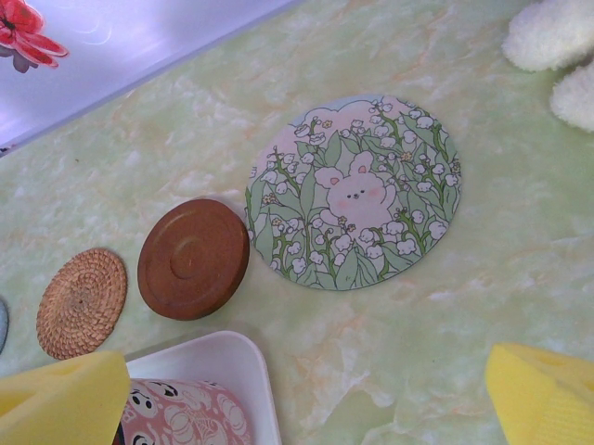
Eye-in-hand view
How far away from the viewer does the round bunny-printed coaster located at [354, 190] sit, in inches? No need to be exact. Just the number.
12
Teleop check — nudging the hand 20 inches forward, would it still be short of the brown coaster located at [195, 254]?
No
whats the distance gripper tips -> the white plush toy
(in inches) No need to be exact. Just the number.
11
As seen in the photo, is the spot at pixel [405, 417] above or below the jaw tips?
Below
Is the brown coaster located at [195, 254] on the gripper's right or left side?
left
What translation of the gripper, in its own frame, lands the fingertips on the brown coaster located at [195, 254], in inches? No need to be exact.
left 4, down 3, forward 8
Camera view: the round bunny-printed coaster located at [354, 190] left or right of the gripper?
right
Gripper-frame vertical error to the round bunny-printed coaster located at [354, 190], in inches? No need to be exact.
down 1
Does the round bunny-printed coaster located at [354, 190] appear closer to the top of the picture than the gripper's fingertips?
Yes
